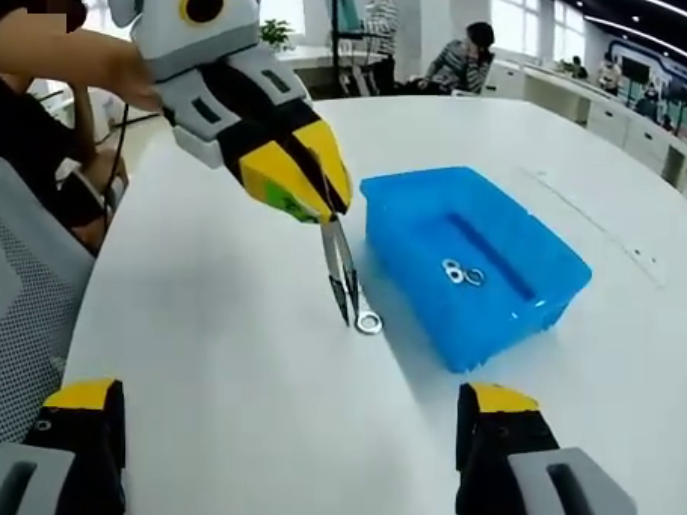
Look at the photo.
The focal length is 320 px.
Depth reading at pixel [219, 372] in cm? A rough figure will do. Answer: 18
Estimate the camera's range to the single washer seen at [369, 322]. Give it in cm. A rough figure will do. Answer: 22
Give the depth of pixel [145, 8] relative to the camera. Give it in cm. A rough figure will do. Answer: 11
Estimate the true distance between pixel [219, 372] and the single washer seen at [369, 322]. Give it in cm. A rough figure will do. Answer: 10
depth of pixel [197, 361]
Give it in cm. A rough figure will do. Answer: 18
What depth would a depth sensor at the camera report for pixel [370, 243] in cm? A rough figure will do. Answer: 28
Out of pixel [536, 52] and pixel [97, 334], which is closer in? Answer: pixel [97, 334]
